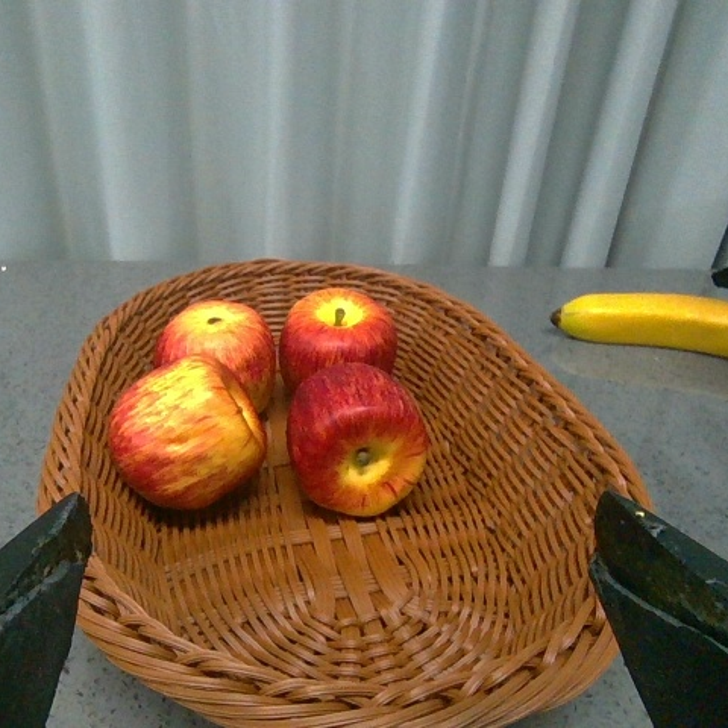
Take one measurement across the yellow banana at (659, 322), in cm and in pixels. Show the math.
True size ≈ 4.3 cm
Opposite edges: (656, 346), (665, 293)
Size in the image = √((665 − 656)² + (346 − 293)²) = 54 px
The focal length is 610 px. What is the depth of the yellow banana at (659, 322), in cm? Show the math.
Depth = focal length × true size / size in the image = 610 × 4.3 / 54 = 48.6 cm
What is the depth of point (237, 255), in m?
0.657
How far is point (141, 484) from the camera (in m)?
0.266
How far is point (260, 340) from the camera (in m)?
0.326
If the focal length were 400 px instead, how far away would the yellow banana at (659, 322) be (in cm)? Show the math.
Depth = focal length × true size / size in the image = 400 × 4.3 / 54 = 31.9 cm
